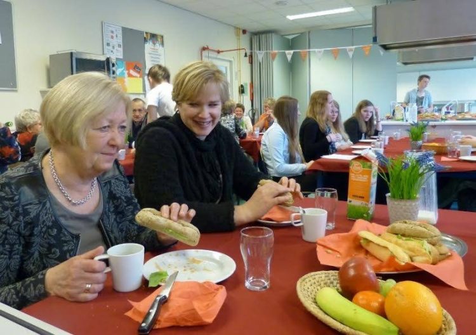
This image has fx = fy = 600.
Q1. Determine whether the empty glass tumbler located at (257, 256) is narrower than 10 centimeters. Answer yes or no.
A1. yes

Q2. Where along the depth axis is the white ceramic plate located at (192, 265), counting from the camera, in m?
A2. Around 1.428 meters.

